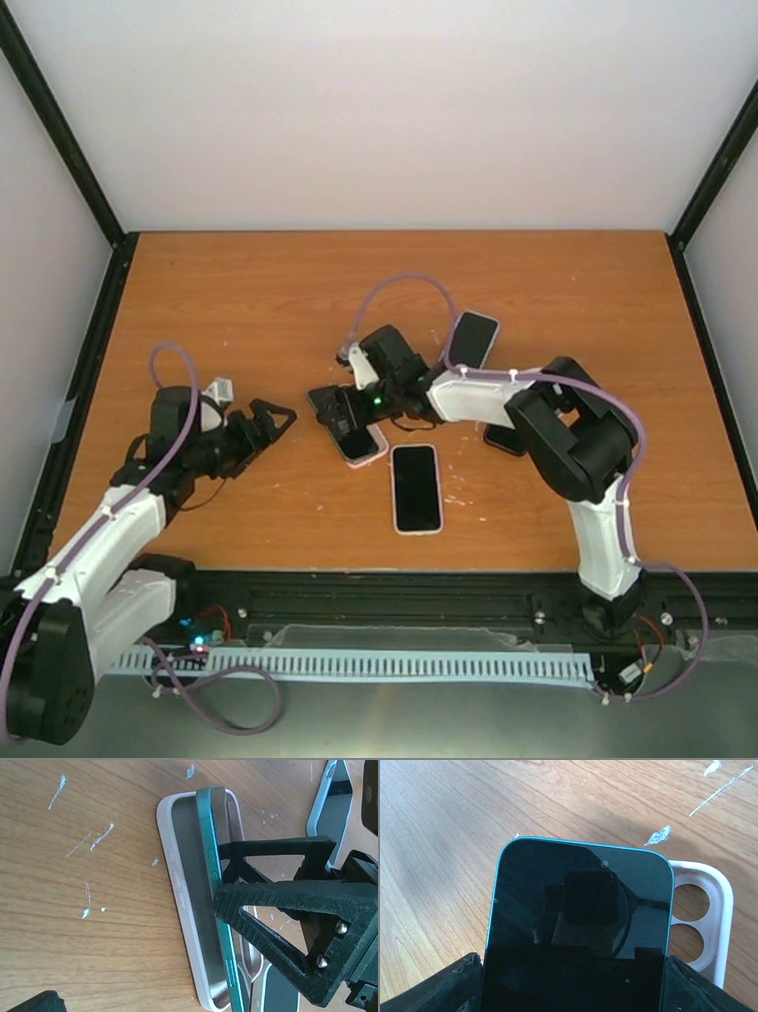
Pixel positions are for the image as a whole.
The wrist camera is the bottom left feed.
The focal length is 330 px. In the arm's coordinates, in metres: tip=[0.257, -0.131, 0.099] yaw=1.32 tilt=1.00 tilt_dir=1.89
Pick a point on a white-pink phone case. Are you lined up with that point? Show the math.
White-pink phone case: at (184, 899)
Where the gripper would land if it went straight down: (60, 971)
Gap right in the picture ≈ 0.074 m
Gap up in the picture ≈ 0.034 m
Picture right, in the arm's axes = (cos(yaw), sin(yaw)) = (cos(1.32), sin(1.32)) = (0.248, 0.969)
Picture up, in the arm's axes = (-sin(yaw), cos(yaw)) = (-0.969, 0.248)
Move = gap right × picture right + gap up × picture up = 0.074 × (0.248, 0.969) + 0.034 × (-0.969, 0.248) = (-0.015, 0.080) m
Goal = tip + move = (0.257, -0.131) + (-0.015, 0.080) = (0.242, -0.051) m
Distance to move = √((-0.015)² + 0.080²) = 0.081 m
Lined up (within 0.02 m)? 0.081 ≥ 0.02, so no
